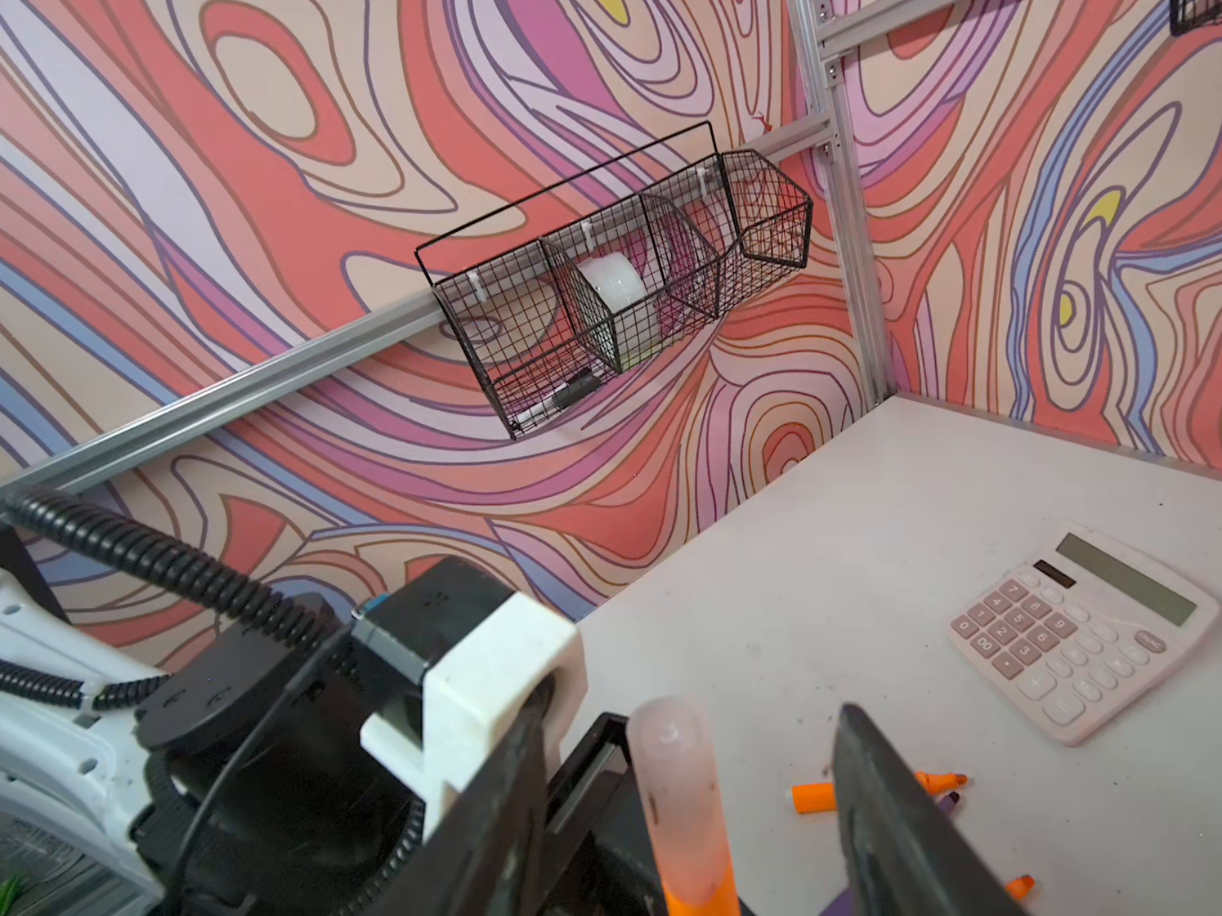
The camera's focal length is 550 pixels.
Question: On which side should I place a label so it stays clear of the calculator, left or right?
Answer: left

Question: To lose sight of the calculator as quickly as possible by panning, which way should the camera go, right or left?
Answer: left

